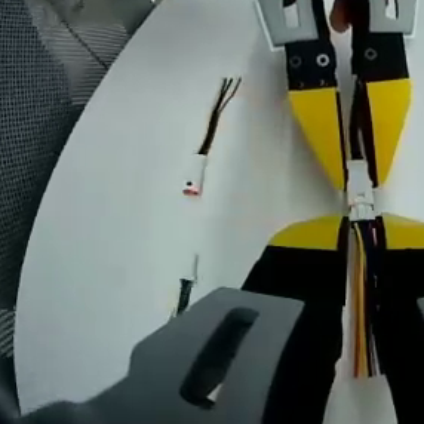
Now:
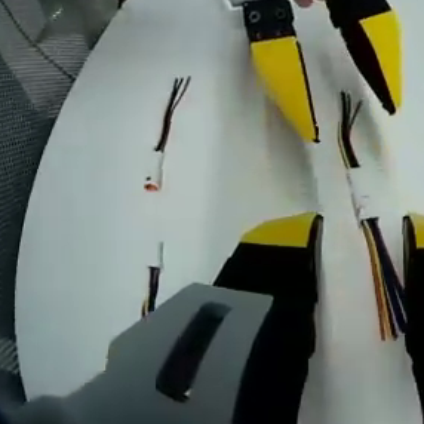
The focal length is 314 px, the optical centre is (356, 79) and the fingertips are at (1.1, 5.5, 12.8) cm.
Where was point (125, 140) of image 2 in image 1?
[163, 138]
